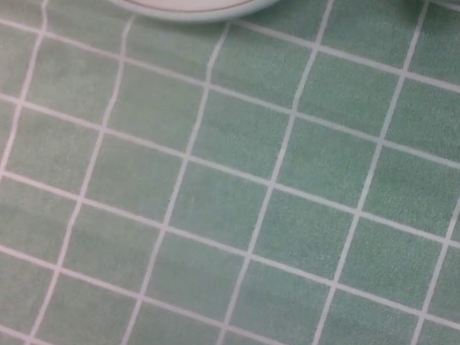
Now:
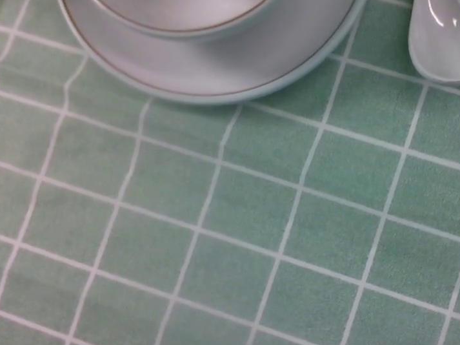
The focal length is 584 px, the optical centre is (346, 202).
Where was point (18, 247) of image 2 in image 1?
[1, 176]
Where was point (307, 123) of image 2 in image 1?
[300, 43]
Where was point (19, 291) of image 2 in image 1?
[4, 221]
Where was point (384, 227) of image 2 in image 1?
[381, 154]
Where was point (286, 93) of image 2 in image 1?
[277, 10]
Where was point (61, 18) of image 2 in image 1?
out of view
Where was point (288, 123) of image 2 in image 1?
[280, 43]
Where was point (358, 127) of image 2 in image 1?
[353, 48]
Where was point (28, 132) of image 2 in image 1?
[5, 54]
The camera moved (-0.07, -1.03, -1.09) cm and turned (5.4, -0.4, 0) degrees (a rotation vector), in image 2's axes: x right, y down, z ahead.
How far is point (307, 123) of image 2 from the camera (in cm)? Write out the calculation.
Match in image 1: (300, 43)
Lens distortion: small
Without the rotation = (300, 43) rotated by (-5.4, 0.4, 0) degrees = (305, 101)
Shift in y = 101 - 123 = -22 px
Pixels from centre = 101 - 202 = -101 px
Depth = (focal length * move down - pixels from centre * move ahead) / shift = (584 * (-1.03) - (-101) * (-1.09)) / (-22) = (-601.52 - 110.09) / (-22) = -711.61 / (-22) = 32.3 cm
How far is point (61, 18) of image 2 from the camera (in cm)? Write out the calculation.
Match in image 1: out of view, so can't triangulate
Estimated depth ~ 34.6 cm
